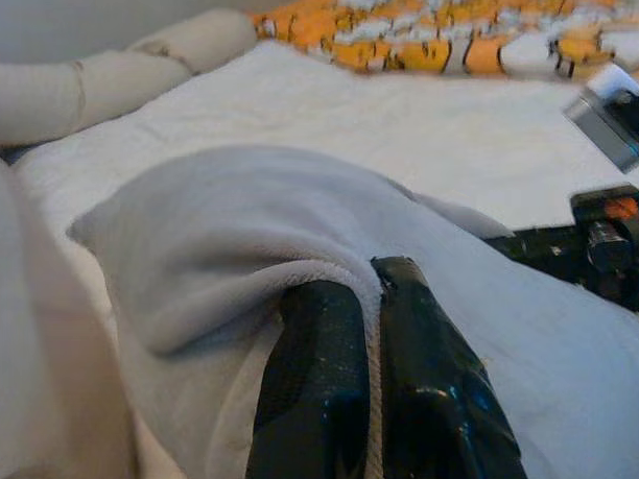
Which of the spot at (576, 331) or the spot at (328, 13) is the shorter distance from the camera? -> The spot at (576, 331)
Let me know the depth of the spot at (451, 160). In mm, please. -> 565mm
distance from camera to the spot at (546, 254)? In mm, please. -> 196mm
